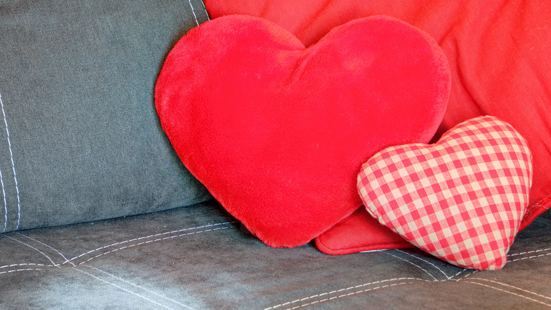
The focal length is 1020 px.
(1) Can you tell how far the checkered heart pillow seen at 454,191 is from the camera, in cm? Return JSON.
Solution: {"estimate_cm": 103.4}
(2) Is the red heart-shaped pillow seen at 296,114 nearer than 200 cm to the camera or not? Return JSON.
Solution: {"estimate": true}
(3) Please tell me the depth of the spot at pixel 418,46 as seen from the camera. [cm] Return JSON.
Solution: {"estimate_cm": 108.5}
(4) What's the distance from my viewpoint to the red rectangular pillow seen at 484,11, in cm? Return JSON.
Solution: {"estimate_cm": 115.9}
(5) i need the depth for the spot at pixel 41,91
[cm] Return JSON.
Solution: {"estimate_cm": 117.6}
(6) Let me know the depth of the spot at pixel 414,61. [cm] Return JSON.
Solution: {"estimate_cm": 107.8}
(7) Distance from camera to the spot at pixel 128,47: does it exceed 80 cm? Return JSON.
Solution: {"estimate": true}
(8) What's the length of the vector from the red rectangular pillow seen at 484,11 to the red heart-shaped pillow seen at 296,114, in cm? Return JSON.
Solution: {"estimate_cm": 25.1}
